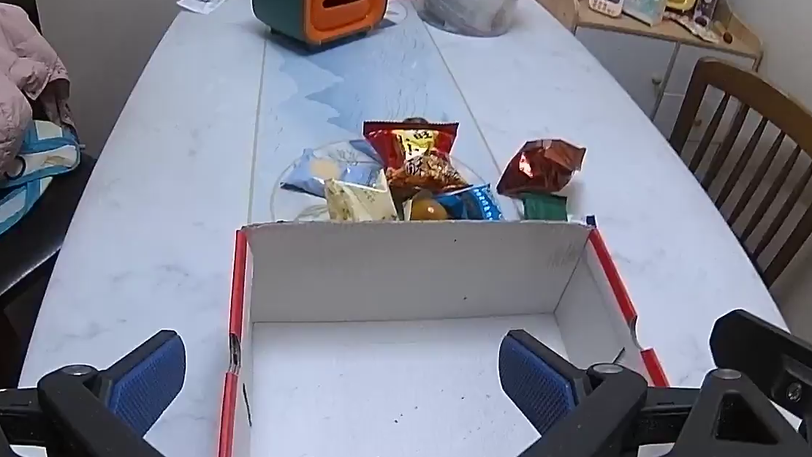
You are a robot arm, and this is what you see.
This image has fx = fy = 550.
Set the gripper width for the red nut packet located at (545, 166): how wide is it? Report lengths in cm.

6.0 cm

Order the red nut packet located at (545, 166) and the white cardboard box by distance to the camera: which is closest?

the white cardboard box

